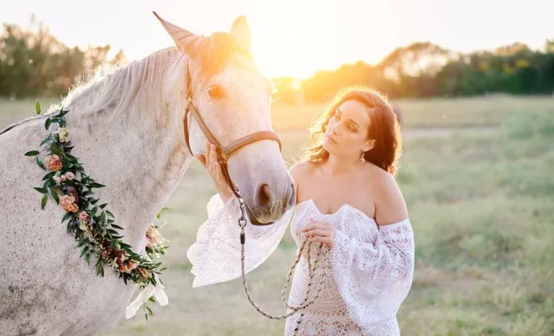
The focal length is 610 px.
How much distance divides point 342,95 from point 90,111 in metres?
1.30

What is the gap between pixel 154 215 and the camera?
2.96m

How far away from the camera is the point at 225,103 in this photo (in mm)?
2549

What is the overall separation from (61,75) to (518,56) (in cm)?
2388

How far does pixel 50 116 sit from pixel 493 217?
782 centimetres

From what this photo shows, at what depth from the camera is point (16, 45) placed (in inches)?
771

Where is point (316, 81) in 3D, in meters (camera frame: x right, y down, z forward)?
(1.84, -3.98, 28.17)

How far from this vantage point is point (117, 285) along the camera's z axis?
2.81 meters

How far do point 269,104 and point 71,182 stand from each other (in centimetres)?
95

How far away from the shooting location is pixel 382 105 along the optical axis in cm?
316

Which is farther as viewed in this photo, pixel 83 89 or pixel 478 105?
pixel 478 105

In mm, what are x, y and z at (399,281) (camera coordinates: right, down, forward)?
(600, 554, 2969)

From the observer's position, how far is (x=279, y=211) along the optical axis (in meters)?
2.48

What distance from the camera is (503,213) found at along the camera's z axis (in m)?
9.41

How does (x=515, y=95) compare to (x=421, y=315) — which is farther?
(x=515, y=95)

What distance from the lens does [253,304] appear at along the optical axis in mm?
2846

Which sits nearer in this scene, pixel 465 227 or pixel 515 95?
pixel 465 227

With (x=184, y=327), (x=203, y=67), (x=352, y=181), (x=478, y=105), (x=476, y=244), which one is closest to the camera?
(x=203, y=67)

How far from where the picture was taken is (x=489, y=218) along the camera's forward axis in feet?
30.2

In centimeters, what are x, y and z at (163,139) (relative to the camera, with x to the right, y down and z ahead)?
(-53, -14, 285)

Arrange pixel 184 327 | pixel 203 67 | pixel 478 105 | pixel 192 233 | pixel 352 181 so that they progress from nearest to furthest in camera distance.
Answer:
pixel 203 67 → pixel 352 181 → pixel 184 327 → pixel 192 233 → pixel 478 105

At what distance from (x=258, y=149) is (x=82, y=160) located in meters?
0.89

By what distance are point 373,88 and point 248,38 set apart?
940 millimetres
